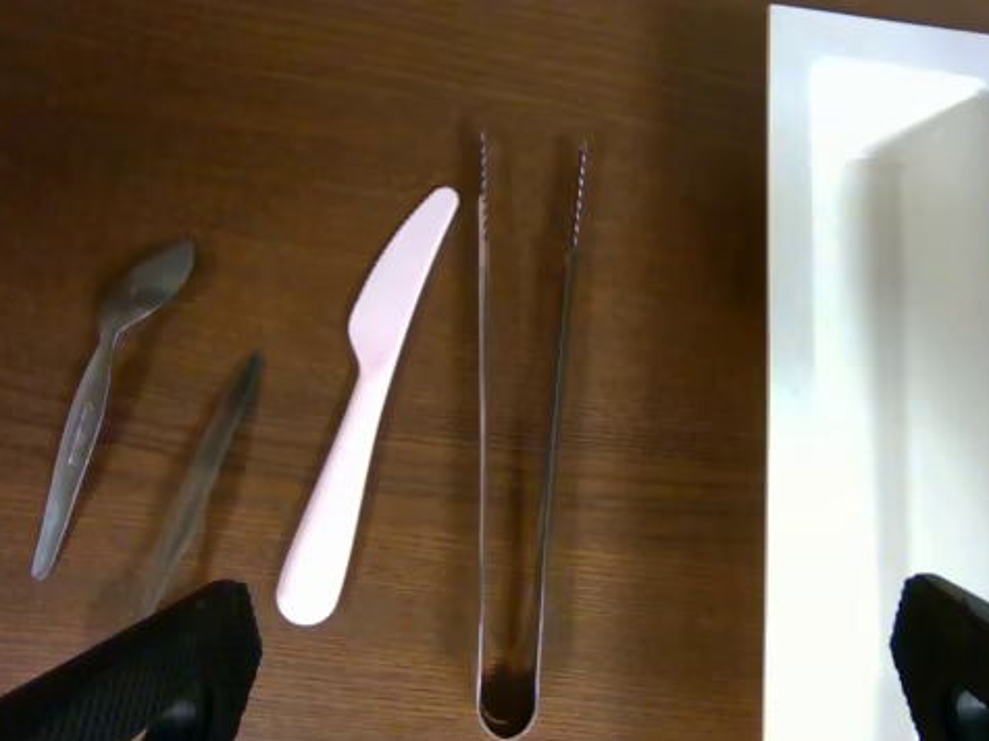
Is the white plastic knife at [392, 292]'s pixel column index in the image lower than the metal spoon at [146, 290]'s?
=> No
If you read the image row by row starting at the bottom edge, which of the metal spoon at [146, 290] or the long metal knife at [184, 521] comes up first?
=> The long metal knife
Is the white plastic knife at [392, 292]'s pixel column index in the image higher than the metal spoon at [146, 290]'s?
=> Yes
